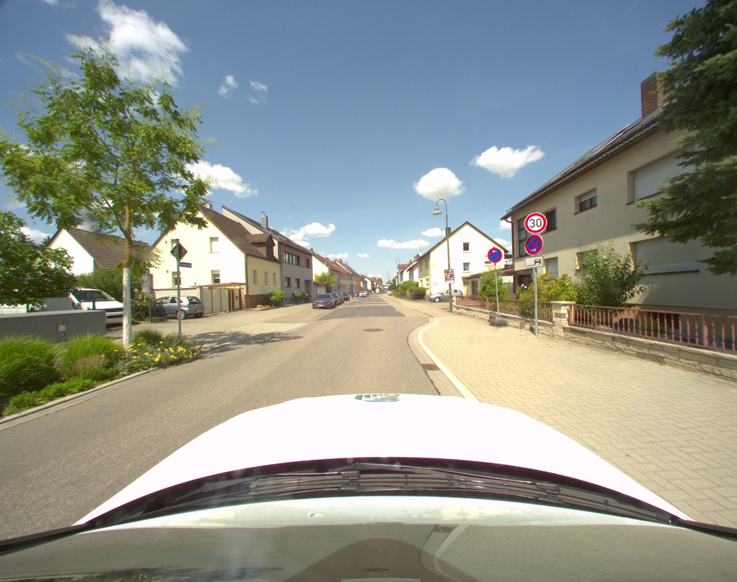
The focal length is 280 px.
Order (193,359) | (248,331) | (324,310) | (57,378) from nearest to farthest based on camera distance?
(57,378)
(193,359)
(248,331)
(324,310)

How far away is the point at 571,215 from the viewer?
13.9 m

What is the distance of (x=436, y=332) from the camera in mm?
9859

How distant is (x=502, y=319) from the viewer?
1090cm

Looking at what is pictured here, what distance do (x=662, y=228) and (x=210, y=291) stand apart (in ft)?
75.8

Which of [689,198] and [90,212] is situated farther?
[90,212]

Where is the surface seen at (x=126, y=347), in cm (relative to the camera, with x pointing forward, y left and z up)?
(643, 577, -134)

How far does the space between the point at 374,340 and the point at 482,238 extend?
33.3 meters

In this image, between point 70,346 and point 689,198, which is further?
point 70,346

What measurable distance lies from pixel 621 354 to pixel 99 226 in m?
12.4

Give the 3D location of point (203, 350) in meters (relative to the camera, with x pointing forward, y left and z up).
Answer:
(8.29, 5.11, -1.81)

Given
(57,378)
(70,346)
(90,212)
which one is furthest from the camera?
(90,212)

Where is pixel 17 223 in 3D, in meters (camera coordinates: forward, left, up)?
(9.55, 12.33, 2.24)

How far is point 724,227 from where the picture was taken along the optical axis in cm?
498

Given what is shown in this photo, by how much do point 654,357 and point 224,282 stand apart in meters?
27.4

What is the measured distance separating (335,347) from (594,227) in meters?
12.8

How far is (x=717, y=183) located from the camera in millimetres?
4269

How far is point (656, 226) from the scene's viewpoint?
19.5 feet

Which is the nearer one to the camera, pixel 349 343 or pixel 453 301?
pixel 349 343

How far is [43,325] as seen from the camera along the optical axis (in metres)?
7.69

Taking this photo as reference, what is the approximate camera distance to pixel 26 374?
181 inches

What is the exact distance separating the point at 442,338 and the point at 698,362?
5.11 m

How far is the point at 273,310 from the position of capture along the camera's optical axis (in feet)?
82.2
